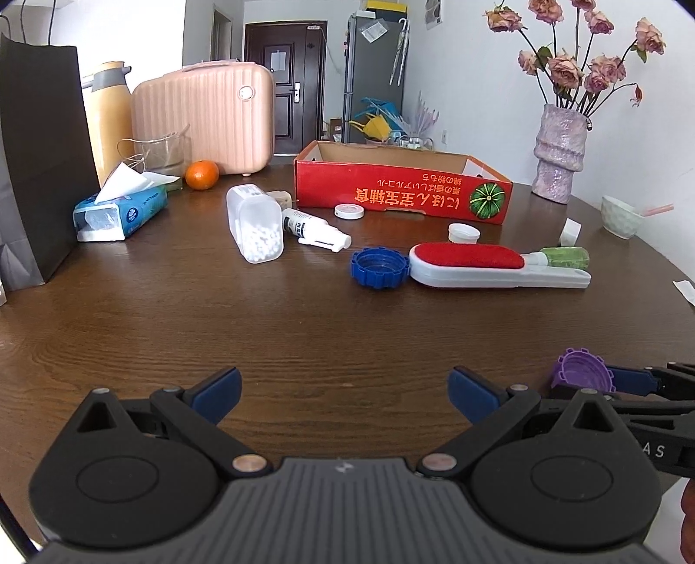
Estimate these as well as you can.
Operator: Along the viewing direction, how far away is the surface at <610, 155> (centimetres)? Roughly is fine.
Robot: I'd say 62 cm.
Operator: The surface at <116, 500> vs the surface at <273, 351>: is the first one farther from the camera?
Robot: Nope
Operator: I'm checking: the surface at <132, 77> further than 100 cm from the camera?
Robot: Yep
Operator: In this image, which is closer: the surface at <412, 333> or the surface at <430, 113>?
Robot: Pretty sure it's the surface at <412, 333>.
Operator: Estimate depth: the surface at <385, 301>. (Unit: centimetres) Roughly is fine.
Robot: The depth is 28 cm.
